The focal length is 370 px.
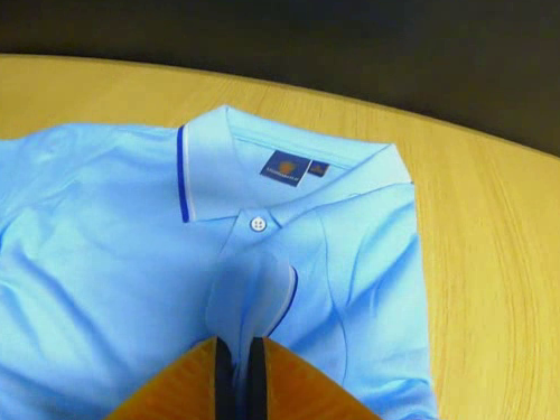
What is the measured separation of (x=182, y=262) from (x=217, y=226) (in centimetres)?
3.3

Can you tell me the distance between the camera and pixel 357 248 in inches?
8.09

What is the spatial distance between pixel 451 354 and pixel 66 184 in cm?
25.9

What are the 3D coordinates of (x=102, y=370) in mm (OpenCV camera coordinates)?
(-79, 87, 137)

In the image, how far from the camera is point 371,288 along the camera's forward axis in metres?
0.188

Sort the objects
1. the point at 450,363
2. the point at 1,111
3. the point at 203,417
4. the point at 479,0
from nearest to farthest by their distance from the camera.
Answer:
the point at 203,417 < the point at 450,363 < the point at 479,0 < the point at 1,111

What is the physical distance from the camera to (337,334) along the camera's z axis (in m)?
0.166

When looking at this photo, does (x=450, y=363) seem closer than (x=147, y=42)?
Yes

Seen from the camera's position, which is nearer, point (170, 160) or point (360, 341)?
point (360, 341)

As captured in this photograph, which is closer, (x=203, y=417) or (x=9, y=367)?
(x=203, y=417)

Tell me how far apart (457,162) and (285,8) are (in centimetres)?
19.9

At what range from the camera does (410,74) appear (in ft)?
0.903

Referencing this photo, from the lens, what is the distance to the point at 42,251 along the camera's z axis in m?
0.171

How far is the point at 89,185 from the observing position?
208mm

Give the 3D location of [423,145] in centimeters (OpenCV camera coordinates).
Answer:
(12.4, -6.0, 28.5)

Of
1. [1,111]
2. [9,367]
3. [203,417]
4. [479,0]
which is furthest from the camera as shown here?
[1,111]

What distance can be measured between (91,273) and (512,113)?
1.218ft

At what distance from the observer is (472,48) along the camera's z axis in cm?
23.2

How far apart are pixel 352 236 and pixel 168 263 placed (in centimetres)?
10.6

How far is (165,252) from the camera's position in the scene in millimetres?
189

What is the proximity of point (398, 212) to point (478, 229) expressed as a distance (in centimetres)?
6.5

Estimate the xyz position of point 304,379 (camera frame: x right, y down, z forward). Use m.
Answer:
(0.010, 0.068, 0.115)

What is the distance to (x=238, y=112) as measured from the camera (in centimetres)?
26.9
